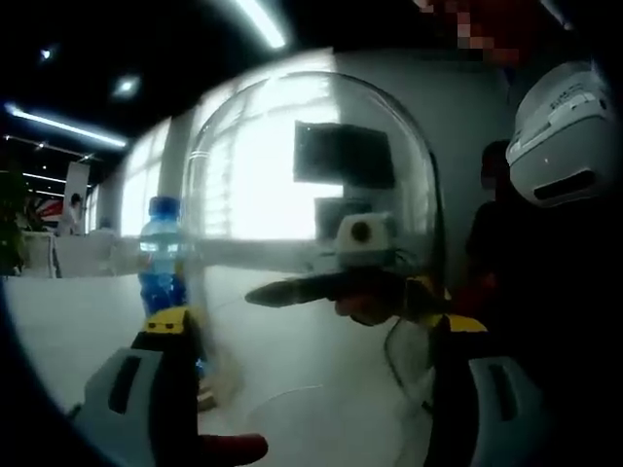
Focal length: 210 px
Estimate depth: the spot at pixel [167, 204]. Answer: 18.0 cm
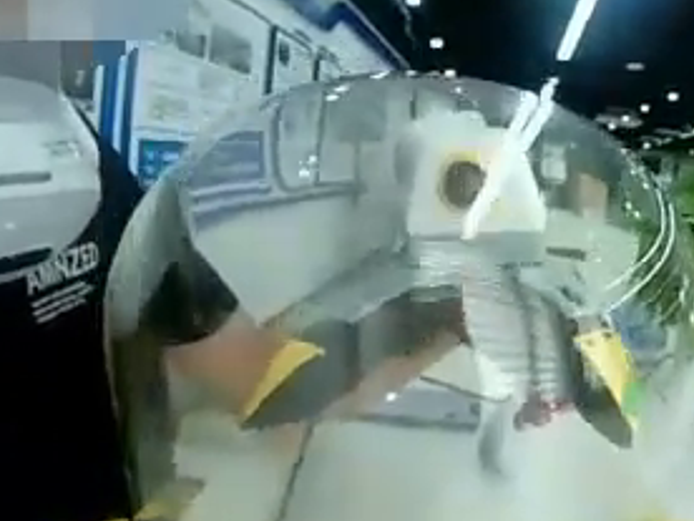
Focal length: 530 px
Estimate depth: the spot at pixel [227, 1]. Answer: 242.8 cm
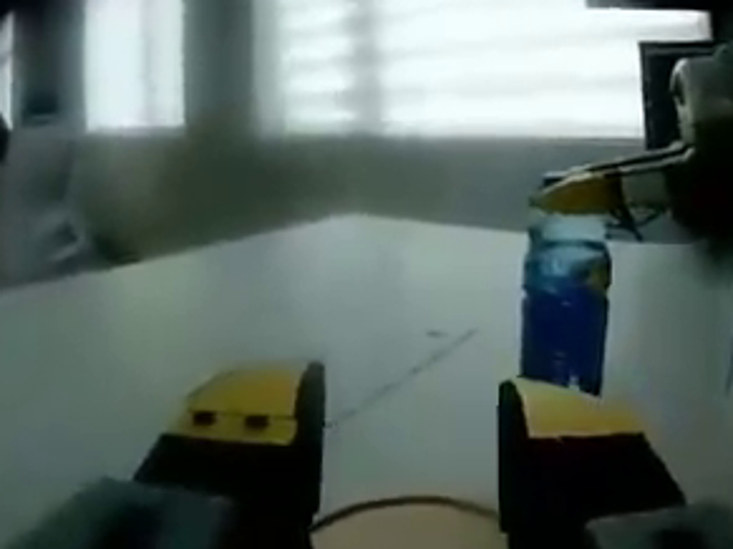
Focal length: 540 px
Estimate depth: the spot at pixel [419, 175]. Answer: 172.1 cm
